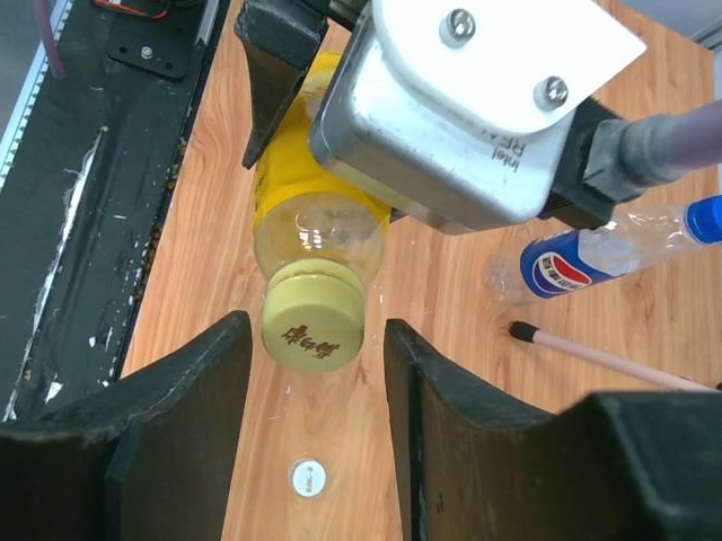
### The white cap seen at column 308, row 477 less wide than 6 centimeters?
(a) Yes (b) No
(a)

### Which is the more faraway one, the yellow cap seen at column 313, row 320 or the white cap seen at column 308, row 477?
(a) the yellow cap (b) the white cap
(b)

